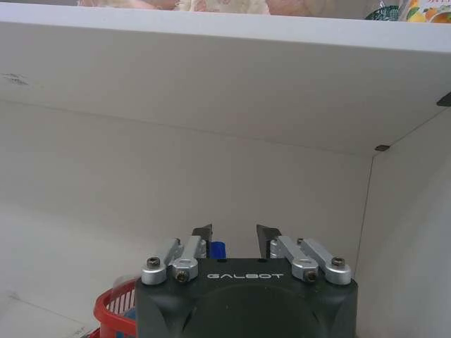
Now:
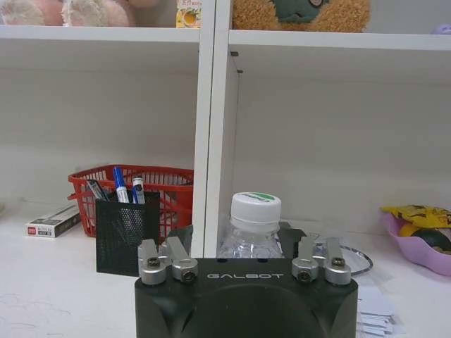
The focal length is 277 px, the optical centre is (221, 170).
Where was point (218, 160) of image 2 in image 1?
out of view
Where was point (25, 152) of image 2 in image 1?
[43, 224]
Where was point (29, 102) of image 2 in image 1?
[73, 156]
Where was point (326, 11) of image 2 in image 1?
out of view
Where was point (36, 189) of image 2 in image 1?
[38, 283]
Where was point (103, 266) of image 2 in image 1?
out of view
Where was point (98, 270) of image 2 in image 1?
out of view
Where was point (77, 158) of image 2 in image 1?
[112, 247]
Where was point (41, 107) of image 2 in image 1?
[85, 165]
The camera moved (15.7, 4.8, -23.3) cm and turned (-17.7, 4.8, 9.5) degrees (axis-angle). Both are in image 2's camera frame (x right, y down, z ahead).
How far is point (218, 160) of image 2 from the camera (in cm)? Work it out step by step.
Same point in image 1: out of view, so can't triangulate
Depth by eye ~ 38.8 cm
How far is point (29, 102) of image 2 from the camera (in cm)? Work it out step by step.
Same point in image 1: (73, 156)
Lens distortion: small
Without the rotation = (73, 156) rotated by (17.7, -4.8, -9.5) degrees = (25, 94)
Shift in y = 94 - 102 = -8 px, too small to triangulate
Depth by eye ~ 66.2 cm
